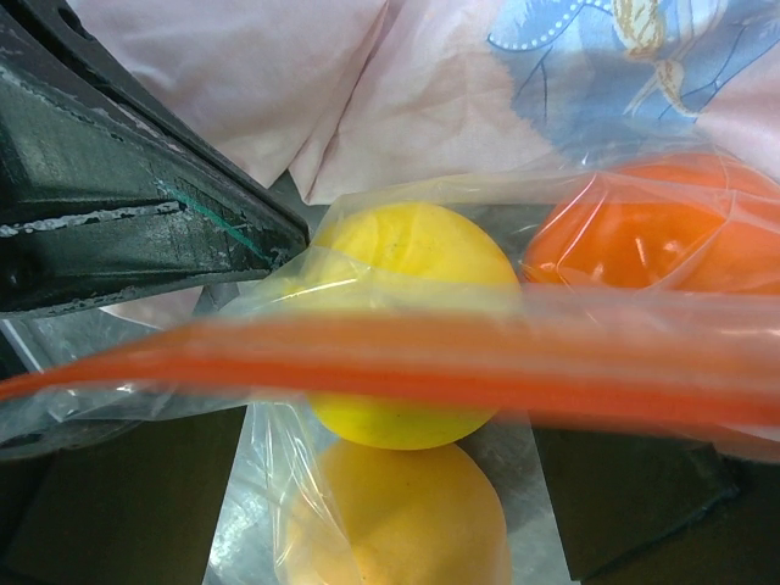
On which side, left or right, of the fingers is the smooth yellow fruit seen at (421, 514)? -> right
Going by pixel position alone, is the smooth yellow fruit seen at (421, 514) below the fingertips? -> yes
